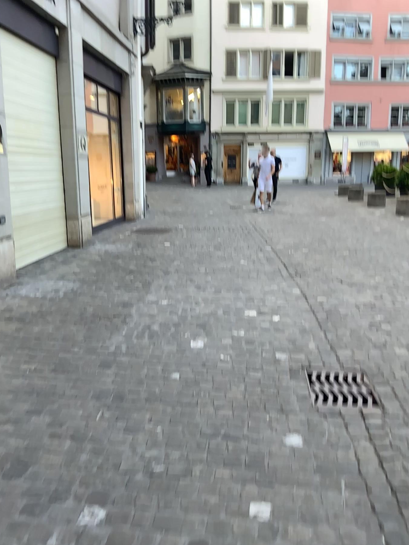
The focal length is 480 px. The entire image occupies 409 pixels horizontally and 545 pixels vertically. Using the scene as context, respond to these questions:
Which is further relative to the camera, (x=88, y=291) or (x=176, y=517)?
(x=88, y=291)

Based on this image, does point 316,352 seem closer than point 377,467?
No

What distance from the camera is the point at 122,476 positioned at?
204cm

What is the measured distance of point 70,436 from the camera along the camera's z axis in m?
2.35

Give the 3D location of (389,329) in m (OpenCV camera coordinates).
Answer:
(1.51, 0.47, 3.92)

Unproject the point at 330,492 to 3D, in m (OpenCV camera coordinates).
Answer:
(0.51, 0.90, 1.98)

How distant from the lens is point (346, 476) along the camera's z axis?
2.08 meters

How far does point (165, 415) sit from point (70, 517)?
83 centimetres

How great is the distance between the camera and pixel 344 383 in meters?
3.00

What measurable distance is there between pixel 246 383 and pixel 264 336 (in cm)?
86

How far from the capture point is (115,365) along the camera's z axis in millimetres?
3171

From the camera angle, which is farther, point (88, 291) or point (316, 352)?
point (88, 291)

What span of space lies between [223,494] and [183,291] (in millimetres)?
3065

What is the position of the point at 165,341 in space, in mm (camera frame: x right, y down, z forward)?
(-296, 518, 3643)

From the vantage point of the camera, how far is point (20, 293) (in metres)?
4.74

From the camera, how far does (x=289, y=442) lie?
234 cm

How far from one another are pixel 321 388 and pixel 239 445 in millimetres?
848

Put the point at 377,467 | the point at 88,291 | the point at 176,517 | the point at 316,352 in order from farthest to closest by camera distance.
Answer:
the point at 88,291 > the point at 316,352 > the point at 377,467 > the point at 176,517

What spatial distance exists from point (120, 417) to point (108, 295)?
2314mm

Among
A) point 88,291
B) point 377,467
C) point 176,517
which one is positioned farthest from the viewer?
point 88,291

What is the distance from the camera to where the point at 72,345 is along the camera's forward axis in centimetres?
348

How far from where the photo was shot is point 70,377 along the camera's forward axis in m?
2.98

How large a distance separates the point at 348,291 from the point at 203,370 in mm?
2393
